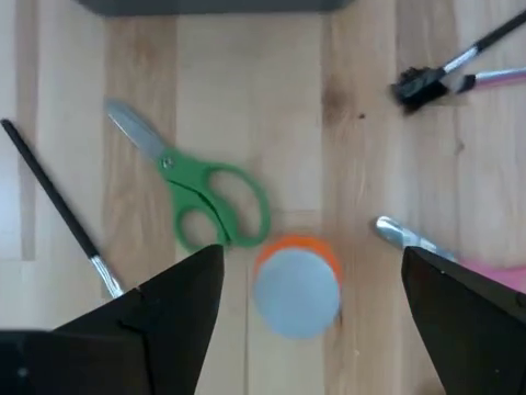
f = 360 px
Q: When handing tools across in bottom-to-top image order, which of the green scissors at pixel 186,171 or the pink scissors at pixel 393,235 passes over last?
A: the green scissors
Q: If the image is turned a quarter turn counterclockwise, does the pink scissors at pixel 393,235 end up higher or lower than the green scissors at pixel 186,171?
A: higher
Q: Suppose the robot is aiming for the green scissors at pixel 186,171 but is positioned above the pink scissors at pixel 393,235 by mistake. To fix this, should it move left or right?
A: left
